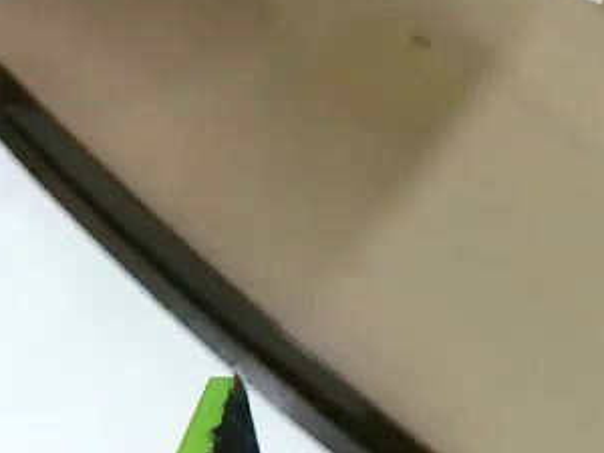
**The spot at pixel (43,196) vs the spot at pixel (162,1): is the first one farther from the camera? Write 1 for yes and 0 for no.**
0

**the spot at pixel (564,228) or the spot at pixel (234,445) nearer to camera**
spot at pixel (234,445)

**What is the depth separation between the spot at pixel (156,355) and the spot at pixel (176,21), the farther of the two? In mm, please. Number only.**
79

**Please report the distance between the lens and the spot at pixel (532,323). In mm, please. Number only.**
459

**Kindly provide the distance between the spot at pixel (564,228) and the spot at pixel (43,196). In mm, please. Number only.**
349

**How far from the spot at pixel (234,445) is the spot at pixel (176,21)? In mm, please. Number only.**
404

